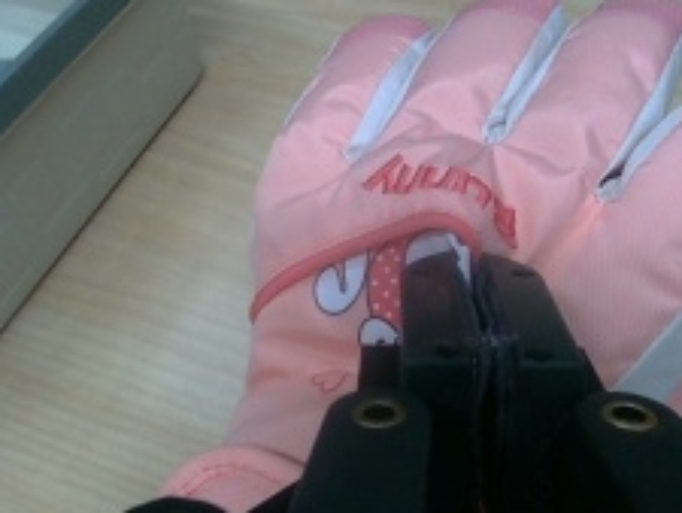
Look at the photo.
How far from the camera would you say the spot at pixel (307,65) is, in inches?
14.6 in or so.
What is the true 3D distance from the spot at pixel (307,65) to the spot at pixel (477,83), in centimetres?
That's roughly 23.5 cm.
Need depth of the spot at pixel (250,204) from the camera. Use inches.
12.4 in.
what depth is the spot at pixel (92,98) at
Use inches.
Estimated at 11.5 in.
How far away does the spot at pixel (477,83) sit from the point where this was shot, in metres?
Looks like 0.150 m.
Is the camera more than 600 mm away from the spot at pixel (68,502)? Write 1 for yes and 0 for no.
0
